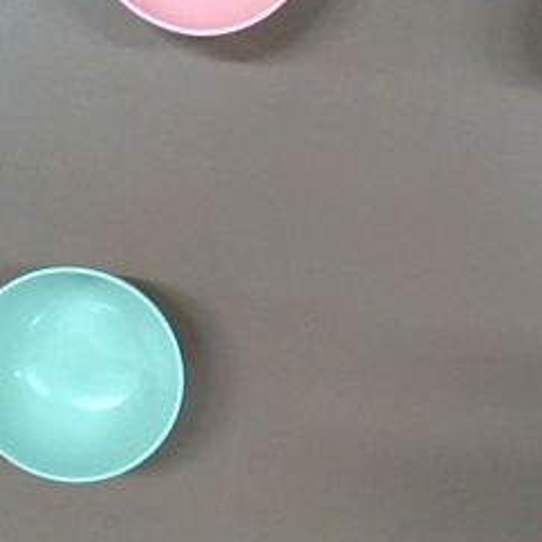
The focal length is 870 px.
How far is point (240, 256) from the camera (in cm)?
56.5
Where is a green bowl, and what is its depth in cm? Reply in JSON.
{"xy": [70, 370], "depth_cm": 57.4}
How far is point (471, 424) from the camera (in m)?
0.581
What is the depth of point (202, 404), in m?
0.581
